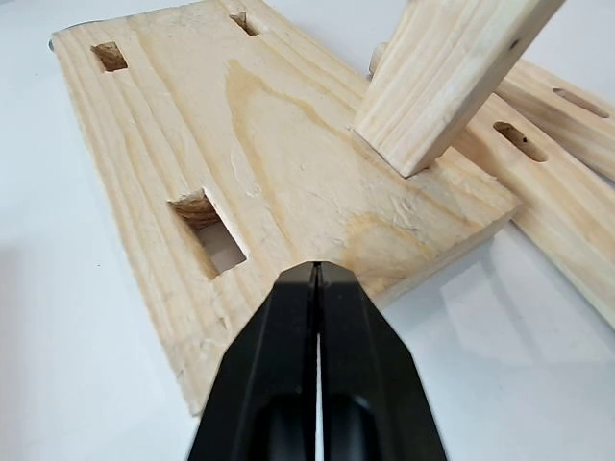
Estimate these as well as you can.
camera depth of the spot at [185, 254] (millimeters) ... 113
the spot at [578, 337] camera distance (millimeters) ... 127
more distant: the spot at [186, 333] or the spot at [135, 189] ... spot at [135, 189]
the spot at [468, 348] observed depth (millimeters) ... 124
farther from viewpoint the spot at [260, 254] vs the spot at [374, 191] ... spot at [374, 191]
